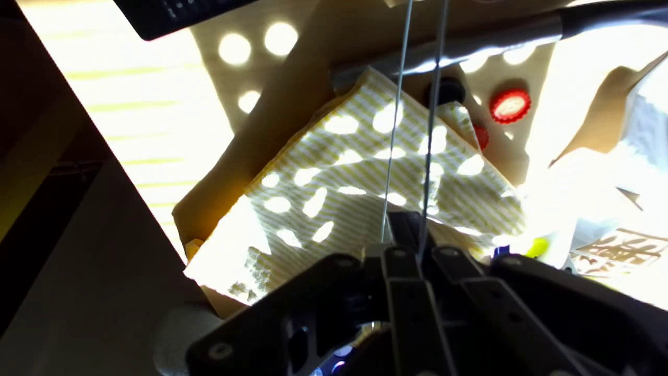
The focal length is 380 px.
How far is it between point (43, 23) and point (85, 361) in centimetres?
84.8

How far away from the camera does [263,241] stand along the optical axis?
0.406 metres

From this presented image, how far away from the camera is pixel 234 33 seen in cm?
27.4

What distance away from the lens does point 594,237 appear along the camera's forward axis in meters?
0.417

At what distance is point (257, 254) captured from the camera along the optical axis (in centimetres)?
42.0

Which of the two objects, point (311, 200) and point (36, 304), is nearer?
point (311, 200)

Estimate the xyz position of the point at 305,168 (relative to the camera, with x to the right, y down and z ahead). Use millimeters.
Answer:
(-26, -19, 325)

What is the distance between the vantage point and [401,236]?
14.5 cm

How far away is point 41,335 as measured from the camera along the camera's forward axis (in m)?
0.884

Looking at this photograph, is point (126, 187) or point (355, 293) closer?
point (355, 293)

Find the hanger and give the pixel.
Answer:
(431, 120)

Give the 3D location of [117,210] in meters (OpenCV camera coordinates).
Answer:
(-0.669, 0.061, 1.170)

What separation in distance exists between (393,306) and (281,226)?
303 mm

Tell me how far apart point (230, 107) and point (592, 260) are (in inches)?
17.74

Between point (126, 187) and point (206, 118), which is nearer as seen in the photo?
point (206, 118)

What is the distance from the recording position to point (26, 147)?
0.689m

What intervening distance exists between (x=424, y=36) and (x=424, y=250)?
0.647 feet

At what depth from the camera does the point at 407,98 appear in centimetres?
28.3
